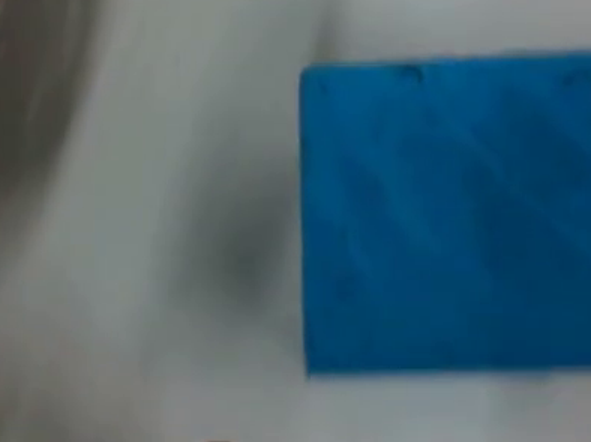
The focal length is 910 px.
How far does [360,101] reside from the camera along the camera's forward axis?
145 mm

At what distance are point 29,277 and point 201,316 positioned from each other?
3.8cm

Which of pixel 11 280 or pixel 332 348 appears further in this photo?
pixel 11 280

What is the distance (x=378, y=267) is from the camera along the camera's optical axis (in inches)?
5.46

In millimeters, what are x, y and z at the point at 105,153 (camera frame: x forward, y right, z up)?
(197, -41, 14)

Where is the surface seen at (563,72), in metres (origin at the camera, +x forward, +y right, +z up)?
(0.144, 0.041, 0.023)

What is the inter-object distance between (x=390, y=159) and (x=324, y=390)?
0.205 ft

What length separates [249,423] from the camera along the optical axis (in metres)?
0.185

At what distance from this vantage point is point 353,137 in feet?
0.470

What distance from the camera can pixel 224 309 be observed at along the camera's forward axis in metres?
0.189

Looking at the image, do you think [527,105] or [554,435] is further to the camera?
[554,435]

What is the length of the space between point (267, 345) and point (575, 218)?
73 mm

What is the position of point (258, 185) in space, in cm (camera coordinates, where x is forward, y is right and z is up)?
(19.4, -0.8, 0.8)

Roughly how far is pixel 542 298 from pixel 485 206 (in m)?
0.016

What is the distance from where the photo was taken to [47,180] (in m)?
0.196

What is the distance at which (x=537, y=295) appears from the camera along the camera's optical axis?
0.136 meters

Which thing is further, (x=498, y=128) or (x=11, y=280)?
(x=11, y=280)

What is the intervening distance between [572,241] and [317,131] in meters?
0.042

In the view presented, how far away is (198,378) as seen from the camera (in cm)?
18.7

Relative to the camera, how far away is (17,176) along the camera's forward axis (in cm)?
19.7

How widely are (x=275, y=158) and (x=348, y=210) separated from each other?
0.056 m
